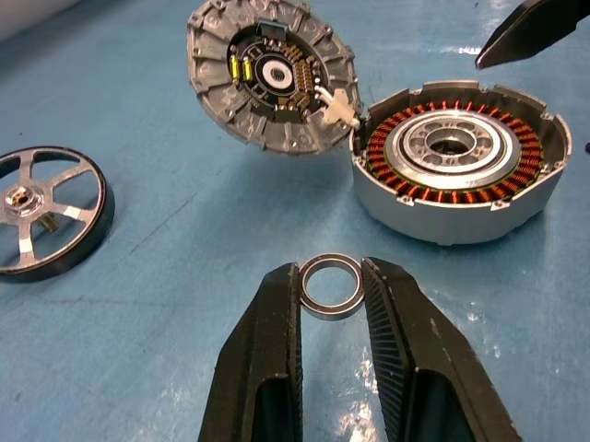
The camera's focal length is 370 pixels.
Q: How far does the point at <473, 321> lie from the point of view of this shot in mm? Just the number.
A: 148
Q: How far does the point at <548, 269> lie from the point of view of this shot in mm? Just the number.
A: 157
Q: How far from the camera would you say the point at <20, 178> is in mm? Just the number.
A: 206
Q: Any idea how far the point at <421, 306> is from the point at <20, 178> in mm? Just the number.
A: 230
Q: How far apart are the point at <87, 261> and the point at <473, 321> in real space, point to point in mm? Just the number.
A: 199
